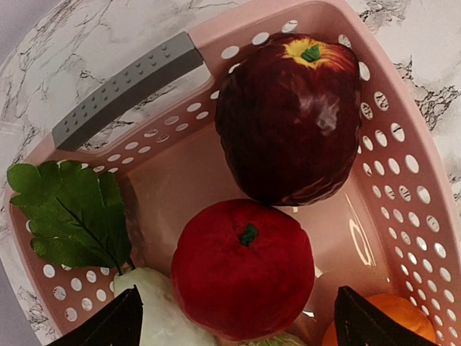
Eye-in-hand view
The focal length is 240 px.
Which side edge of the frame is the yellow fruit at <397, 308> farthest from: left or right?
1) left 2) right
1) left

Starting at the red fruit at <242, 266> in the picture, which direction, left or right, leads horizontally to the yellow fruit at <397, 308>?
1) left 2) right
2) right

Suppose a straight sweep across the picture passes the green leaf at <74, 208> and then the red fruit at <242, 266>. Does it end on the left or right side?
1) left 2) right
2) right

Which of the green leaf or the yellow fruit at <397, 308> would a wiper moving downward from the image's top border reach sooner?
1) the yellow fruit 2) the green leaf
2) the green leaf

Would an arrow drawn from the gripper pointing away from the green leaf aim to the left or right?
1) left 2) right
2) right

